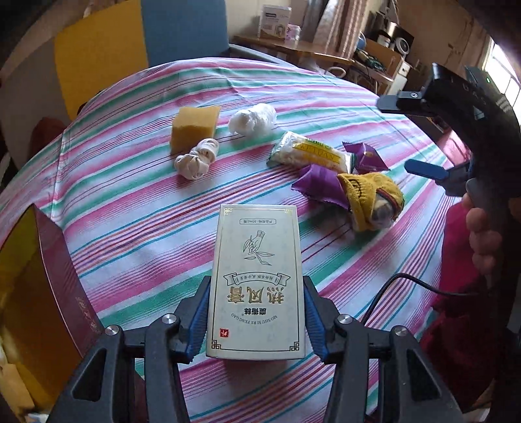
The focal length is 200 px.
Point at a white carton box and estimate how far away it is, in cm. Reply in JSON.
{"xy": [257, 279], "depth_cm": 9.8}
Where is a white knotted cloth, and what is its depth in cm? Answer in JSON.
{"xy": [197, 159], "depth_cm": 18.8}
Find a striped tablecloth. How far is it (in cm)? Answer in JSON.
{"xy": [136, 208], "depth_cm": 17.9}
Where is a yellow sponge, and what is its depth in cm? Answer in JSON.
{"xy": [195, 129], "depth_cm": 20.6}
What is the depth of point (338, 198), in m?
0.179
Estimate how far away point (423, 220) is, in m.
0.218
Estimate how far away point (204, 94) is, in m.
0.295
